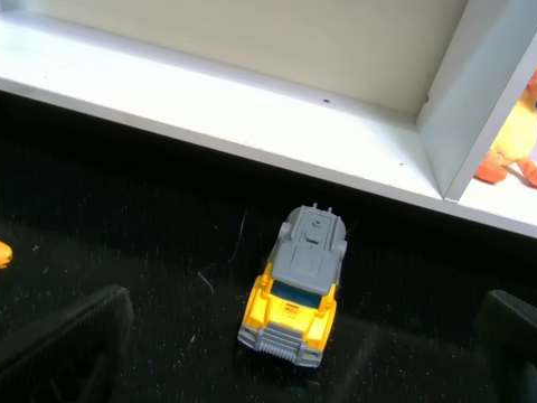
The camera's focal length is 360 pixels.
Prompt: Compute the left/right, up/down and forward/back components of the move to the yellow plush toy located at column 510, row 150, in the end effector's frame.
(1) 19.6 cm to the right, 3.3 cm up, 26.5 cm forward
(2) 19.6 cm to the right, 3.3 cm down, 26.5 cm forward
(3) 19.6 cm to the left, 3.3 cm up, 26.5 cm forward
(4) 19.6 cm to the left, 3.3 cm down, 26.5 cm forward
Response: 2

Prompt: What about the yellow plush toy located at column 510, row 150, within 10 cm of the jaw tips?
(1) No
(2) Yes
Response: 1

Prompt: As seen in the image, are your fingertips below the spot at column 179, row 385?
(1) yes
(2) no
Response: 2

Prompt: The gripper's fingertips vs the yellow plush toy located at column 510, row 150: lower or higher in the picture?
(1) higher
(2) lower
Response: 2

